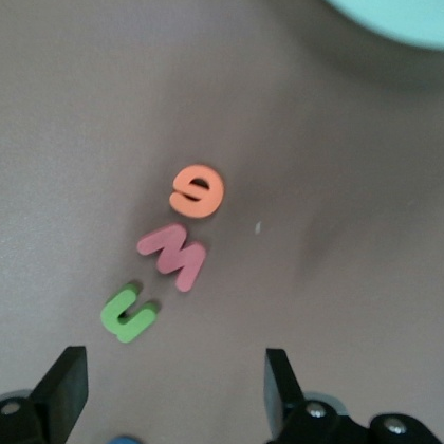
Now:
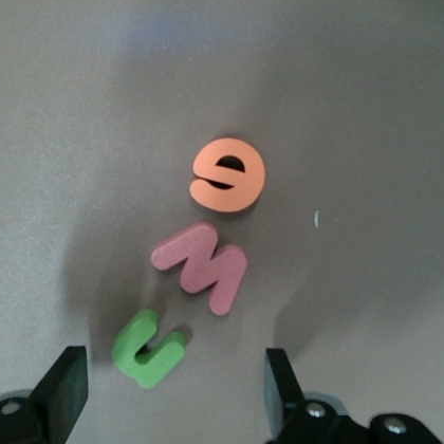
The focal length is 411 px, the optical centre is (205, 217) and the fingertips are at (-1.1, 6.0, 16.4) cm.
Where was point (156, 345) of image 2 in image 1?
[134, 311]
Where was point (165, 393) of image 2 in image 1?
[138, 348]
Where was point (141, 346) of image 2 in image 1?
[123, 310]
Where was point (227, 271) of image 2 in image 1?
[191, 259]
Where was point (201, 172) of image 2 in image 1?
[178, 187]
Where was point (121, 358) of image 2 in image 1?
[107, 319]
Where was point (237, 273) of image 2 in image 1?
[198, 261]
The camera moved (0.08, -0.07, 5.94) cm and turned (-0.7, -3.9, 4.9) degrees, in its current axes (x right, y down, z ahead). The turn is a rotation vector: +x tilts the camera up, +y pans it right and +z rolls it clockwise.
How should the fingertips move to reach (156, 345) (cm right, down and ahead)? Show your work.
Same point in image 1: (134, 311)
Lens distortion: small
With the camera's turn undone = (134, 311) rotated by (0.7, 3.9, -4.9) degrees = (171, 309)
Parallax in y = 309 - 345 = -36 px
Pixels from centre = 309 - 217 = 92 px
Depth = (focal length · move down - pixels from centre · move ahead) / parallax = (411 · (-0.07) - 92 · 5.94) / (-36) = (-28.77 - 546.48) / (-36) = -575.25 / (-36) = 16.0 cm
Right of the camera = (x - centre x) · depth / focal length = (156 - 205) · 16.0 / 411 = -1.9 cm
Down from the camera = (y - centre y) · depth / focal length = (345 - 217) · 16.0 / 411 = 5.0 cm
From the fingertips = (right, down, depth) - fingertips = (-1.9, 5.0, 16.0) - (-1.1, 6.0, 16.4) = (-0.8, -1.0, -0.4) cm
Between the fingers? yes
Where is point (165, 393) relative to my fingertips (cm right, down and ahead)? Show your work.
Same point in image 1: (138, 348)
Lens distortion: small
With the camera's turn undone = (138, 348) rotated by (0.7, 3.9, -4.9) degrees = (178, 345)
Parallax in y = 345 - 393 = -48 px
Pixels from centre = 345 - 217 = 128 px
Depth = (focal length · move down - pixels from centre · move ahead) / parallax = (411 · (-0.07) - 128 · 5.94) / (-48) = (-28.77 - 760.32) / (-48) = -789.09 / (-48) = 16.4 cm
Right of the camera = (x - centre x) · depth / focal length = (165 - 205) · 16.4 / 411 = -1.6 cm
Down from the camera = (y - centre y) · depth / focal length = (393 - 217) · 16.4 / 411 = 7.0 cm
From the fingertips = (right, down, depth) - fingertips = (-1.6, 7.0, 16.4) - (-1.1, 6.0, 16.4) = (-0.5, 1.0, 0.0) cm
Between the fingers? maybe
